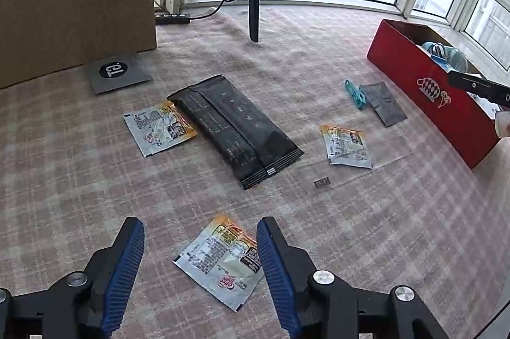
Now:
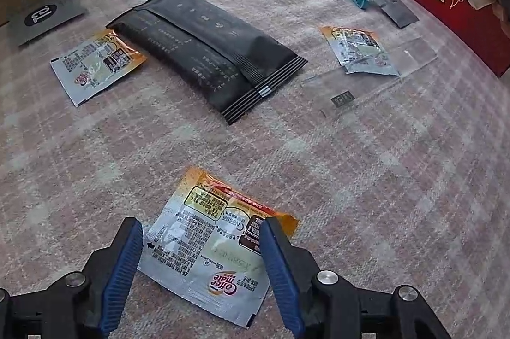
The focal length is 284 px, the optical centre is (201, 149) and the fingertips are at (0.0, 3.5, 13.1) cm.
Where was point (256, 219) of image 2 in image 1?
[253, 249]
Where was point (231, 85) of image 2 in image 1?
[250, 164]
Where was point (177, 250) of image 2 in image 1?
[203, 259]
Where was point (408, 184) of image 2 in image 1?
[356, 244]
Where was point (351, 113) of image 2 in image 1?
[325, 192]
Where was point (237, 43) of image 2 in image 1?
[259, 135]
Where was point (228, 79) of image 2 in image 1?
[249, 160]
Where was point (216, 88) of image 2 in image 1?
[240, 164]
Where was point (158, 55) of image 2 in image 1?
[204, 132]
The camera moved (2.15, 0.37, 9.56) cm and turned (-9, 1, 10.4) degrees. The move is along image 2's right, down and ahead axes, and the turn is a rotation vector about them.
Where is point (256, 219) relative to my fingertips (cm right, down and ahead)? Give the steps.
Same point in image 1: (253, 249)
Lens distortion: too large to triangulate
Depth ≈ 12.9 cm
Right of the camera ≈ 2.6 cm
Down from the camera ≈ 3.3 cm
Offset = (right, down, depth) - fingertips = (2.6, 3.3, 12.9) - (0.0, 3.5, 13.1) = (2.6, -0.2, -0.2) cm
Between the fingers? maybe
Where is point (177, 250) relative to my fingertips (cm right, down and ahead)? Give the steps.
Same point in image 1: (203, 259)
Lens distortion: too large to triangulate
Depth ≈ 12.4 cm
Right of the camera ≈ -1.1 cm
Down from the camera ≈ 4.6 cm
Offset = (right, down, depth) - fingertips = (-1.1, 4.6, 12.4) - (0.0, 3.5, 13.1) = (-1.1, 1.1, -0.7) cm
Between the fingers? yes
